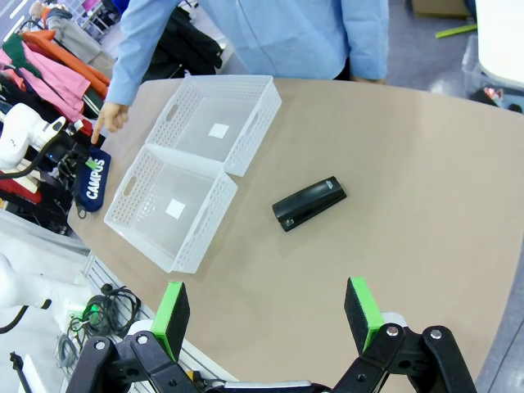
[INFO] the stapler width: 50 mm.
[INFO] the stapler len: 112 mm.
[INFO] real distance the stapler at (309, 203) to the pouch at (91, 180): 710 mm.
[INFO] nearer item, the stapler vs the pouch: The stapler.
